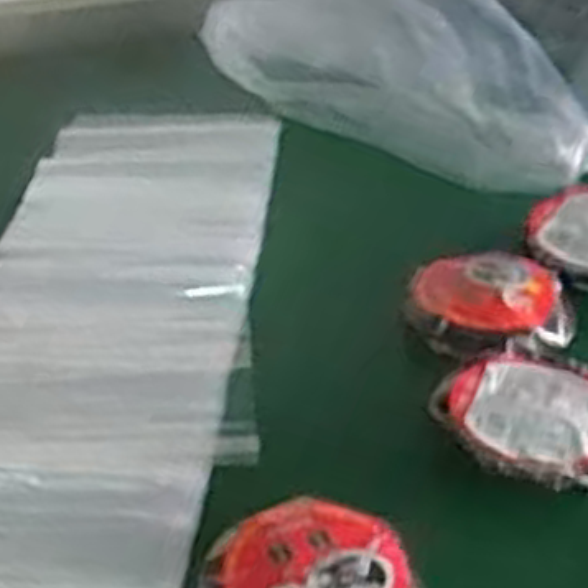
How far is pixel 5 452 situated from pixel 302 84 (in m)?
0.73

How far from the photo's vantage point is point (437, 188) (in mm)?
1527

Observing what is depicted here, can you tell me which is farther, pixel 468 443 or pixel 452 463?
pixel 452 463

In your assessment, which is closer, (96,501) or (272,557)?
(272,557)

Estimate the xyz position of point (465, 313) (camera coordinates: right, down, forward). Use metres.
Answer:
(0.178, 0.020, 1.249)

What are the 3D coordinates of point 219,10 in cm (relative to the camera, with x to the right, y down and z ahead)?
(-10.7, -41.0, 173.1)

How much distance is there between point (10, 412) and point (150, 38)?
0.84 m

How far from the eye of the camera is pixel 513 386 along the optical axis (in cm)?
116.4

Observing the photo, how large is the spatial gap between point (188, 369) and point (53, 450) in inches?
6.70

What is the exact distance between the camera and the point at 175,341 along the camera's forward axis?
1273 millimetres

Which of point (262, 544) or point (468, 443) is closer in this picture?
point (262, 544)

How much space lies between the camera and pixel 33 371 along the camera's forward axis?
1.24 m

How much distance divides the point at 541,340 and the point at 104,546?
0.48 m

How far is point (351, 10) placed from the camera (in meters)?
1.57

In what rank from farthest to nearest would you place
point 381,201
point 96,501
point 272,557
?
point 381,201, point 96,501, point 272,557

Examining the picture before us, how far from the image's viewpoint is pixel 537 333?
121.0cm

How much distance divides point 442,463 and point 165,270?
0.40 m

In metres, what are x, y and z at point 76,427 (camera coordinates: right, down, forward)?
(-0.207, 0.127, 1.165)

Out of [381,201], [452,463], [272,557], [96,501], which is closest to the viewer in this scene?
[272,557]

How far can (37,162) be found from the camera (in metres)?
1.54

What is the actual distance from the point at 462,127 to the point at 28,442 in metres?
0.69

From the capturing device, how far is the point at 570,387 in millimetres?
1160

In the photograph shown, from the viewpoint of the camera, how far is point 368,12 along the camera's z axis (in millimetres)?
1551
